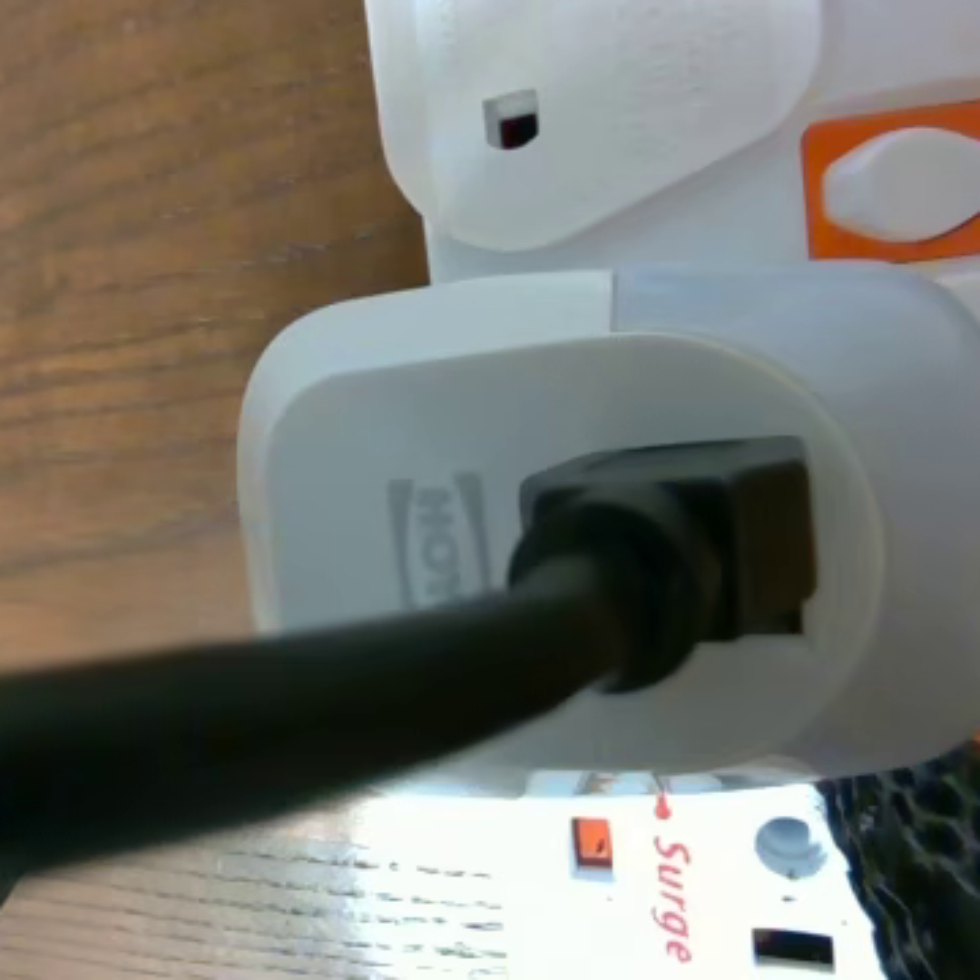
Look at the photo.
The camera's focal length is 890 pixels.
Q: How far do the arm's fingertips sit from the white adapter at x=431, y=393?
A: Something like 4.7 cm.
